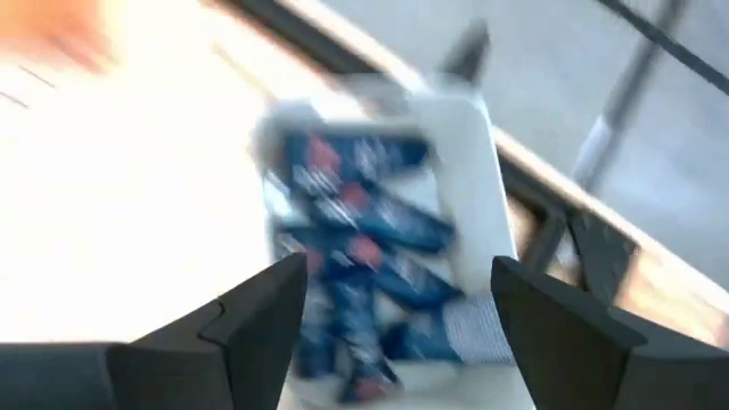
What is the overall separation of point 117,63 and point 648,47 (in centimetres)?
188.9

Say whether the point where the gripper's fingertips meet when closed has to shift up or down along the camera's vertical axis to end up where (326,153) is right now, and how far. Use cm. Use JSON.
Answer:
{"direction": "up", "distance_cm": 5.3}

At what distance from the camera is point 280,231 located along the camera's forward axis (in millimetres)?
255

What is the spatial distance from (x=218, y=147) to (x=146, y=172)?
0.163 feet

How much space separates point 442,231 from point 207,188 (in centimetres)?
16.5

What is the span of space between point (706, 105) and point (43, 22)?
206.0cm

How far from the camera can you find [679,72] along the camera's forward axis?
150.0 cm

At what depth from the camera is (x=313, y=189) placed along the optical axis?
24.2 centimetres

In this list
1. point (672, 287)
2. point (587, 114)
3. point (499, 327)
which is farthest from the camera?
point (587, 114)

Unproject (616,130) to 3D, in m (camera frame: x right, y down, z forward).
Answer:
(0.952, -0.292, 1.391)

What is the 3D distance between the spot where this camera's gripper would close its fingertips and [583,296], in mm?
48

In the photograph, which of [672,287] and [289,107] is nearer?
[289,107]

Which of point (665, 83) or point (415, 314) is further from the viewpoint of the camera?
point (665, 83)

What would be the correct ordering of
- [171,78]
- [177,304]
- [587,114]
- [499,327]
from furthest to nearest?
1. [587,114]
2. [171,78]
3. [177,304]
4. [499,327]

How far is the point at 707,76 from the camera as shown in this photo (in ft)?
5.00

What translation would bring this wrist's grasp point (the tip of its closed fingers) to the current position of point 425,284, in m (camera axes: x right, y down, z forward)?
(0.030, 0.033, 0.140)

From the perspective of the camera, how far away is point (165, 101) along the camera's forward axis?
26.1cm

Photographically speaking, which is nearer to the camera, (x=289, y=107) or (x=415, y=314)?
(x=289, y=107)

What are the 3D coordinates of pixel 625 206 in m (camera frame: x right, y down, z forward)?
(0.956, -0.003, 1.348)

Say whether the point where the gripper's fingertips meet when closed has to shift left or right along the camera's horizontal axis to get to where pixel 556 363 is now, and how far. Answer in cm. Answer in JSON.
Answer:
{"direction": "right", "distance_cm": 2.9}

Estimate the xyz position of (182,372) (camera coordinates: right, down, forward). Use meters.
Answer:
(-0.024, 0.022, 0.048)

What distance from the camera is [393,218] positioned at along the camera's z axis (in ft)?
0.82

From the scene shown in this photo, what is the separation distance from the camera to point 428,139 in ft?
0.88

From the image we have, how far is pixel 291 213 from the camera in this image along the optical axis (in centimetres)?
25.8

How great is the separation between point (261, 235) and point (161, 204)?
6.9cm

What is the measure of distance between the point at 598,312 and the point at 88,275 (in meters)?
0.28

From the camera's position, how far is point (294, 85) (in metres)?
0.28
